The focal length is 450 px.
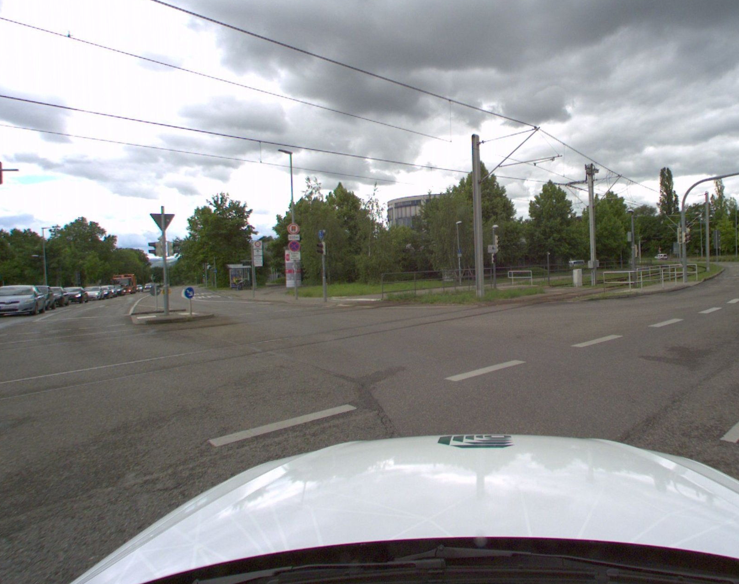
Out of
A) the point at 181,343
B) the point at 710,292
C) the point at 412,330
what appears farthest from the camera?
the point at 710,292

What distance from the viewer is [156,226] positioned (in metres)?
19.7

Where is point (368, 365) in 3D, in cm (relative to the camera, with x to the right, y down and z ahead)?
(5, 117, 758)

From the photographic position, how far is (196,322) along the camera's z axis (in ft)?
56.1

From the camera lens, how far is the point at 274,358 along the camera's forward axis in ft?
29.2

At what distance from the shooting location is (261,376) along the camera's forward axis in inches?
293

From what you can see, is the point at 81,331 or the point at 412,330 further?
the point at 81,331

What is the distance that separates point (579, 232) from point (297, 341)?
149 feet

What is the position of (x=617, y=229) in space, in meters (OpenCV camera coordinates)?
(31.41, -7.71, 51.28)

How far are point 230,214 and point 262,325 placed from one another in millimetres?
45363

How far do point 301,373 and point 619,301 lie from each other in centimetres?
1288

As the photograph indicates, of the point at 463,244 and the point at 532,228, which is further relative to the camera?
the point at 532,228

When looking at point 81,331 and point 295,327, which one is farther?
point 81,331

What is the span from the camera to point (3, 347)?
13682 mm

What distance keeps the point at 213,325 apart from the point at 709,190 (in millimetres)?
39015

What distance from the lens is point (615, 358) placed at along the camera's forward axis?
6675mm

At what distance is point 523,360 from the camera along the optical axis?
6.93 metres

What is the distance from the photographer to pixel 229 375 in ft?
25.4

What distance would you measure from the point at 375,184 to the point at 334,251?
8.32 metres

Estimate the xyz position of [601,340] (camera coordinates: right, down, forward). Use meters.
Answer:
(4.48, 0.95, 7.98)

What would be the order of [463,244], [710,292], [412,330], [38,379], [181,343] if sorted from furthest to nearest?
[463,244] → [710,292] → [181,343] → [412,330] → [38,379]

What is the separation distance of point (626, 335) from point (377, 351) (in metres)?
4.99

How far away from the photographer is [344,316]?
16205mm
